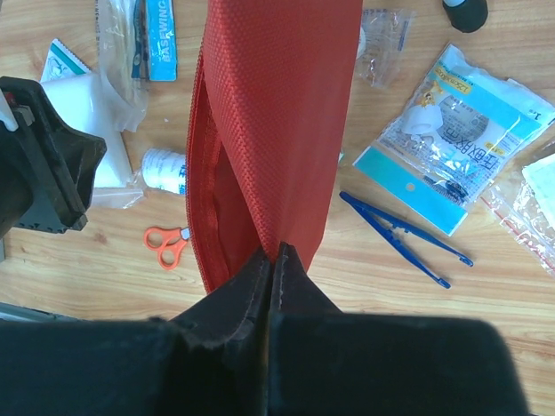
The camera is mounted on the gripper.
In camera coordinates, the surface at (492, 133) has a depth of 22.3 cm.
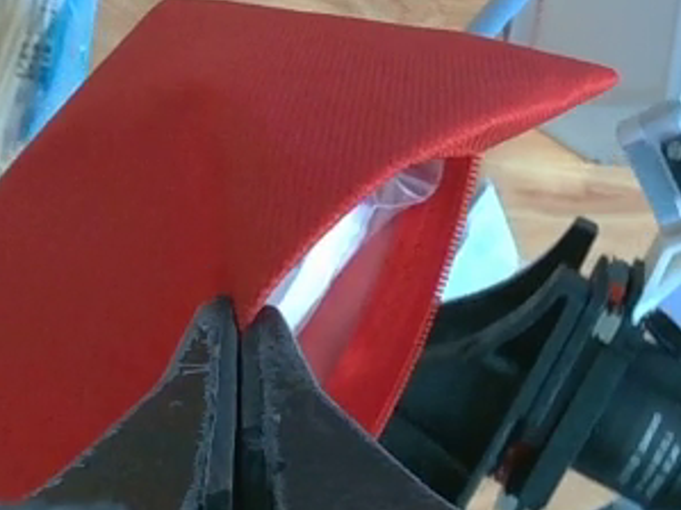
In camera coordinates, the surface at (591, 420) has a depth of 35.1 cm.
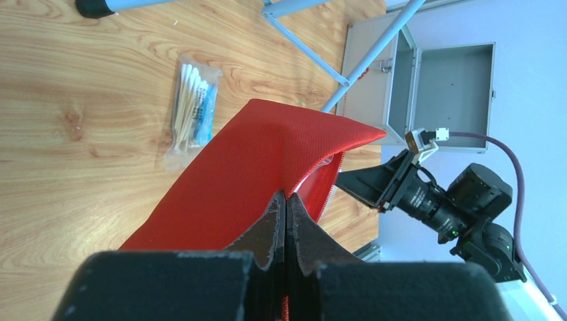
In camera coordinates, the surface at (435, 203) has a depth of 43.0 cm.
